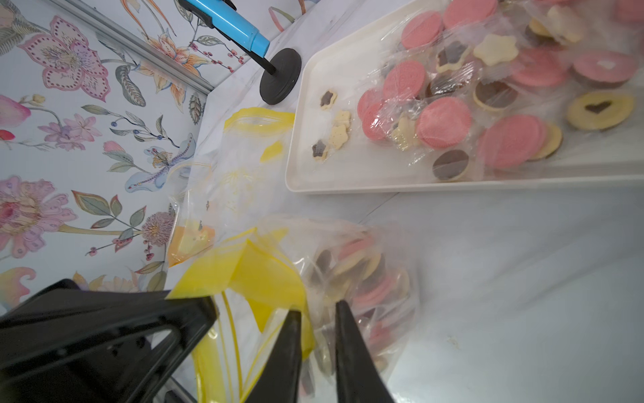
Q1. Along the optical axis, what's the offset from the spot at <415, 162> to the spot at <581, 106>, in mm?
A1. -78 millimeters

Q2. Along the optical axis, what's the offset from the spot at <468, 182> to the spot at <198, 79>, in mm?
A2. 536 millimeters

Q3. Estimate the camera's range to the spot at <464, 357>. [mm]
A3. 183 millimeters

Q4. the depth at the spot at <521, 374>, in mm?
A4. 161 millimeters

